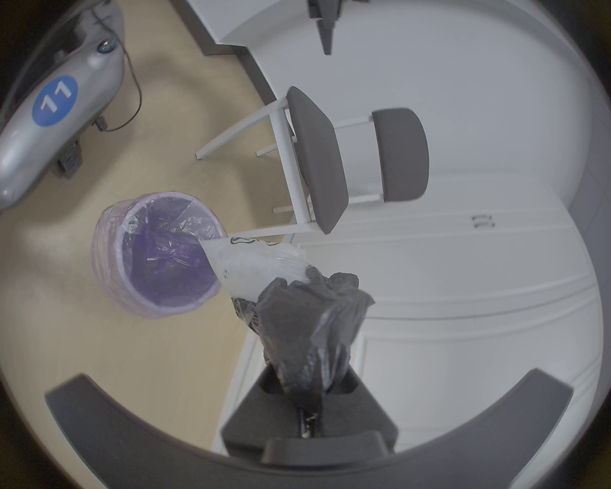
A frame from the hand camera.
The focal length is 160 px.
Camera-to-point (267, 112) range in m? Roughly is fine. Just the number. 0.35
Seen from the camera, which is farther off, point (421, 117) or point (408, 315)? point (421, 117)
Depth to point (215, 188), please. Measure in m. Roughly is fine. Just the number. 0.59
Can you estimate how far point (414, 124) is from point (267, 112) in m? Roughly is fine. Just the number. 0.56
How far away from the viewer does point (414, 124) sit in m? Roughly is fine. Just the number. 0.49
